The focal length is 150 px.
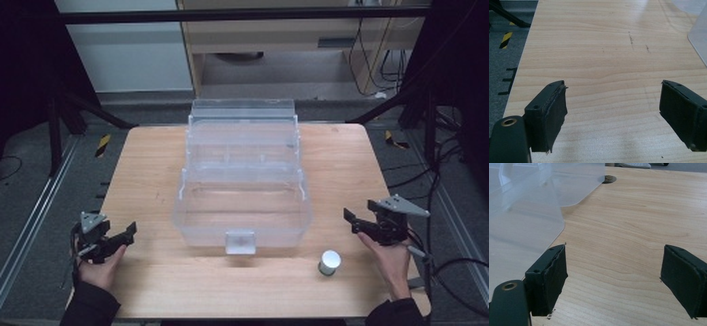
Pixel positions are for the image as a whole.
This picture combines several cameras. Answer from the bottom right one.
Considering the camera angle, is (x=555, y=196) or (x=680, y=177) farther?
(x=680, y=177)

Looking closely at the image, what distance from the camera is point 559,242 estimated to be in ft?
0.77

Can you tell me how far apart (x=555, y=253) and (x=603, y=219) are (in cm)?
18.8

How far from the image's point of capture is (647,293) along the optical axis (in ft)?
0.54

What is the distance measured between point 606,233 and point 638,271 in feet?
0.27

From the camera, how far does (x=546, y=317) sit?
15.6 cm

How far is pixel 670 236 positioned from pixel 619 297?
125 millimetres

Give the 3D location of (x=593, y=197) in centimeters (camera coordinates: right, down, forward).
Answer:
(-0.9, -10.3, 32.1)

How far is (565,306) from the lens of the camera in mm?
163

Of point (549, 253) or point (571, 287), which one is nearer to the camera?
point (549, 253)

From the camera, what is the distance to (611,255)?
206mm

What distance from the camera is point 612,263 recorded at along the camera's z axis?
196 mm

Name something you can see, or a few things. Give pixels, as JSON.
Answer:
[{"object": "box wall", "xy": [505, 224]}]

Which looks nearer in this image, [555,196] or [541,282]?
[541,282]

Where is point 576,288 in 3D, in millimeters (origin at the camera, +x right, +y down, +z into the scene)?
(-25, 53, 175)

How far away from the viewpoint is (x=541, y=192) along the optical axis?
18.6cm

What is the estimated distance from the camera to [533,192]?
0.17m

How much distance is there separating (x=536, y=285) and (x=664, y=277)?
0.250 ft
